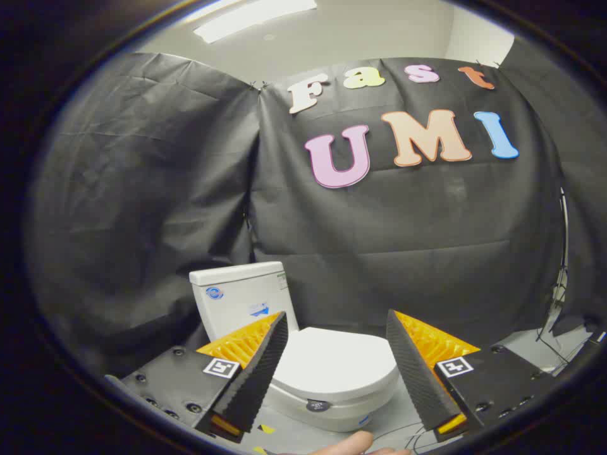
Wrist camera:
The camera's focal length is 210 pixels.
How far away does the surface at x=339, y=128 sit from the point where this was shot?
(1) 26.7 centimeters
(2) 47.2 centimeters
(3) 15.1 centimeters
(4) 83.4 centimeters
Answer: (4) 83.4 centimeters
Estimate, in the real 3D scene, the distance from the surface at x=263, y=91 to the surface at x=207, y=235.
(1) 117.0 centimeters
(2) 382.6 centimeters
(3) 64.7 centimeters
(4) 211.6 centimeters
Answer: (1) 117.0 centimeters
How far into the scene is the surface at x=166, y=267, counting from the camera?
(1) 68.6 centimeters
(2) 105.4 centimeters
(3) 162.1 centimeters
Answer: (1) 68.6 centimeters
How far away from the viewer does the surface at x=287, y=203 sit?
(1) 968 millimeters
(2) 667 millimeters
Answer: (1) 968 millimeters
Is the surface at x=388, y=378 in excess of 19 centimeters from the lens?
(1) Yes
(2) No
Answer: (1) Yes
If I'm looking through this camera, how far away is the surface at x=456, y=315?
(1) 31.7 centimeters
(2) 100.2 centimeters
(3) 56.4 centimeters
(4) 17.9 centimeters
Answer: (3) 56.4 centimeters
